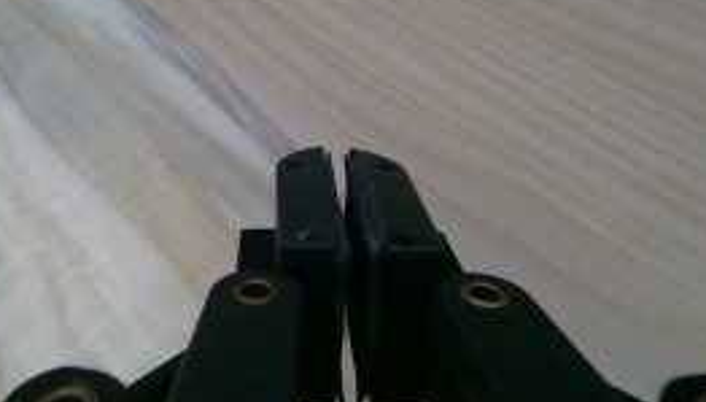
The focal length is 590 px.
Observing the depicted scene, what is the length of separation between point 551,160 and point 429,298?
11.6 cm

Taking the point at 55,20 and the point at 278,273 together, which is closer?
the point at 278,273

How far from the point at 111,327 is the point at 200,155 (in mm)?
53

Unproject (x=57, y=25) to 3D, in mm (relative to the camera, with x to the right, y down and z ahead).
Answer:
(-102, -60, 187)

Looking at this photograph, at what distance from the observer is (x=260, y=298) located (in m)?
0.070

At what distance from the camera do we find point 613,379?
14.7cm

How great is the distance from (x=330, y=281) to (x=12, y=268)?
4.35 inches

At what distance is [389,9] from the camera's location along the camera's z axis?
0.679 ft

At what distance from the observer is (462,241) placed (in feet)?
0.530

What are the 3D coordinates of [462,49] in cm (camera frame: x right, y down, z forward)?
(3.6, -5.1, 19.9)

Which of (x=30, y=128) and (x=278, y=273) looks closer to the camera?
(x=278, y=273)

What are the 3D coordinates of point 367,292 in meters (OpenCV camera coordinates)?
(0.002, 0.011, 0.076)

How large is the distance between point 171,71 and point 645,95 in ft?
0.485

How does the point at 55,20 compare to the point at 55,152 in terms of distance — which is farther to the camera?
the point at 55,20

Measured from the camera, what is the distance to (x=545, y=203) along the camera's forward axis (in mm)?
170

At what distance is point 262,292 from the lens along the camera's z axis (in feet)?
0.233

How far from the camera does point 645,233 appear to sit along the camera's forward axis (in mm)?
167

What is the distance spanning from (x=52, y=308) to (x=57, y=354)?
0.043 feet

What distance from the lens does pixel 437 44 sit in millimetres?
199

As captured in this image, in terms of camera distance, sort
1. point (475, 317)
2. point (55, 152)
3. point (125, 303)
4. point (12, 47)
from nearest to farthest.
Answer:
point (475, 317)
point (125, 303)
point (55, 152)
point (12, 47)

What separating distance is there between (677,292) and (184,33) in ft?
0.536

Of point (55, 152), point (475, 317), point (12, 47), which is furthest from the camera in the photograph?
point (12, 47)

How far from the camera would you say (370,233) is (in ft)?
0.257
